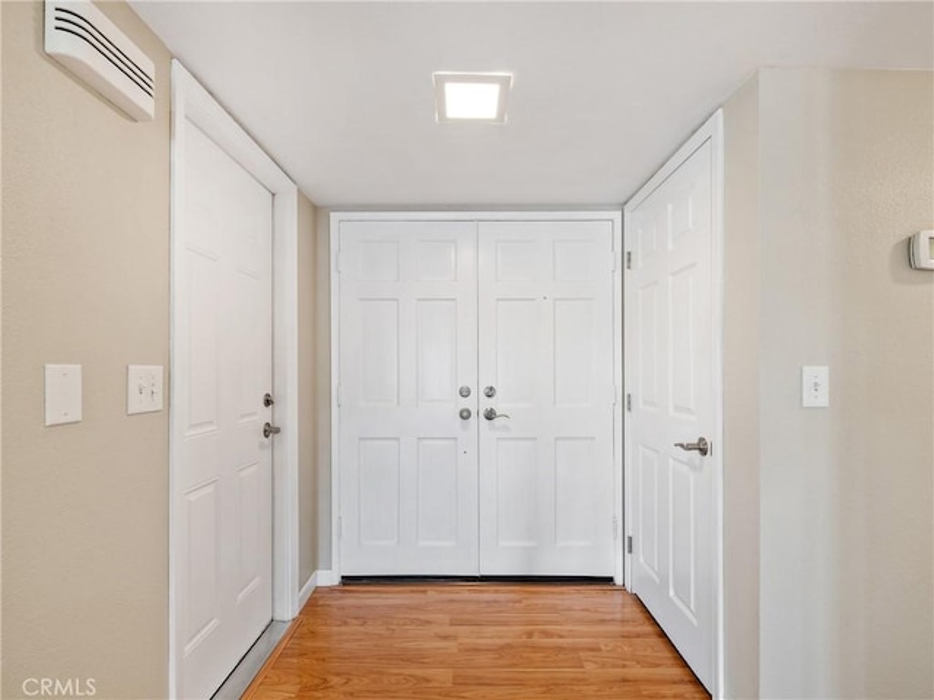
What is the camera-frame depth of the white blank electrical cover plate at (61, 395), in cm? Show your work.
Edge pixels: (63, 364), (63, 424)
True size across the line of sight ~ 12.8 cm
Apparent size = 424 - 364 = 60 px
Focal length ~ 520 px
Depth = focal length * true size / apparent size = 520 * 12.8 / 60 = 110.9 cm
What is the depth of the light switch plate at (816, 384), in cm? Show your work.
Edge pixels: (815, 365), (815, 408)
True size across the line of sight ~ 13.2 cm
Apparent size = 408 - 365 = 43 px
Depth = focal length * true size / apparent size = 520 * 13.2 / 43 = 159.6 cm
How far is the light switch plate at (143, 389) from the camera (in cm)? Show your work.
Edge pixels: (145, 364), (145, 413)
True size across the line of sight ~ 12.9 cm
Apparent size = 413 - 364 = 49 px
Depth = focal length * true size / apparent size = 520 * 12.9 / 49 = 136.9 cm
